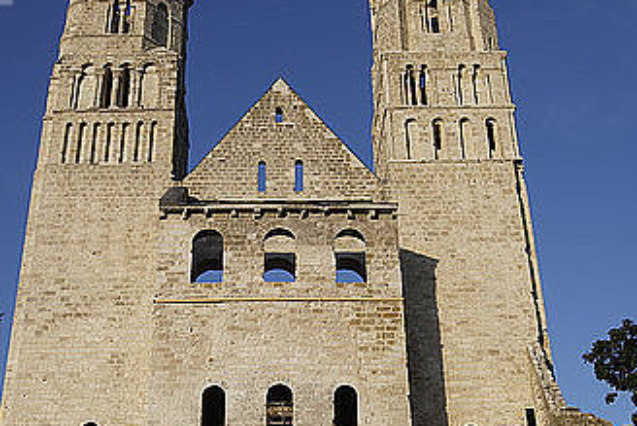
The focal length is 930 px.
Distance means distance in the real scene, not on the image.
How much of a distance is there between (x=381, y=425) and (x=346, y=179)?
25.5 feet

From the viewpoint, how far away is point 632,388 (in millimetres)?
19667

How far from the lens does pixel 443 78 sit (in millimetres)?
29722

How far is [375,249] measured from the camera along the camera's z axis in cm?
2451

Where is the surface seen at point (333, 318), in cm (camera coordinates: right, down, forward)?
(37, 267, 2358)

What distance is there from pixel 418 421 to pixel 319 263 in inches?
190

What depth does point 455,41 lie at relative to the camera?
100 feet

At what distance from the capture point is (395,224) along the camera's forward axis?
81.7ft

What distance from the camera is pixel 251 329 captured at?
23.3 metres

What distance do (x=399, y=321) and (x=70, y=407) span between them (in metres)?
8.69

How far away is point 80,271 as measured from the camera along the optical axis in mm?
25614

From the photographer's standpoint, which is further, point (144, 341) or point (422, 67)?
point (422, 67)

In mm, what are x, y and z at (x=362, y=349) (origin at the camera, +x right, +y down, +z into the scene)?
(1094, 3406, 23167)

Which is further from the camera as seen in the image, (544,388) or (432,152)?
(432,152)

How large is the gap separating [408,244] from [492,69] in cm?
690

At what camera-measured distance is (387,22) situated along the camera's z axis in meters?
31.7

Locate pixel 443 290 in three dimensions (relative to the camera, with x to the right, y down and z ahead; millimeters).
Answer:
(3500, 2175, 25964)

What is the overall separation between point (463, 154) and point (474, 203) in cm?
173

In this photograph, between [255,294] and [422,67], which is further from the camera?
[422,67]

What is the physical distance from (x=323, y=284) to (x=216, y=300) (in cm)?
278

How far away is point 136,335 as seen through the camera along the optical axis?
24.7 m
